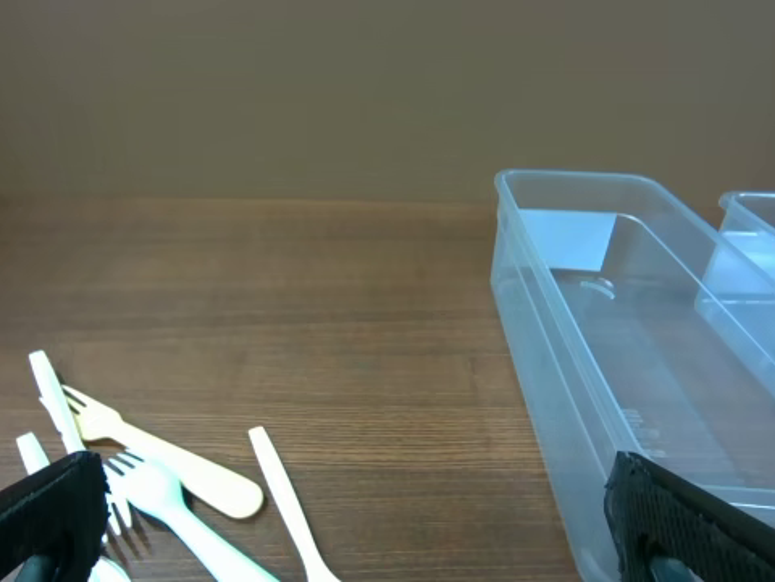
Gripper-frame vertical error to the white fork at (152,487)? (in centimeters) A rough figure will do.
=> down: 13 centimeters
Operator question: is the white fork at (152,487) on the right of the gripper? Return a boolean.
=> false
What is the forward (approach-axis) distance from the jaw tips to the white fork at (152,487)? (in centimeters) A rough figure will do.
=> 12 centimeters
